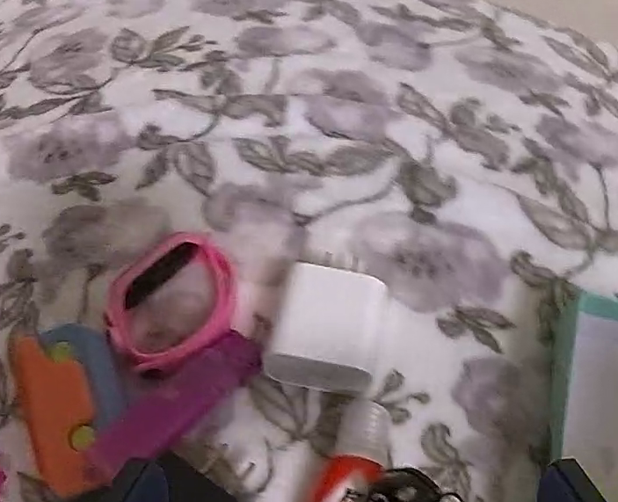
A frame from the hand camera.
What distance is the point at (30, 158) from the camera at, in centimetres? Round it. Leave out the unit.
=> 28
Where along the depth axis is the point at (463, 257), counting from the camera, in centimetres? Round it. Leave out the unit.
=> 25
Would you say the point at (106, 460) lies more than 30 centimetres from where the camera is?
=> No
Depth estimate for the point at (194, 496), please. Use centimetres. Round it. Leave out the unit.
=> 16
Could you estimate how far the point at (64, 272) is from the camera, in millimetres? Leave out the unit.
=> 242
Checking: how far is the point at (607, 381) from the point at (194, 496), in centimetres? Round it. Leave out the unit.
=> 18
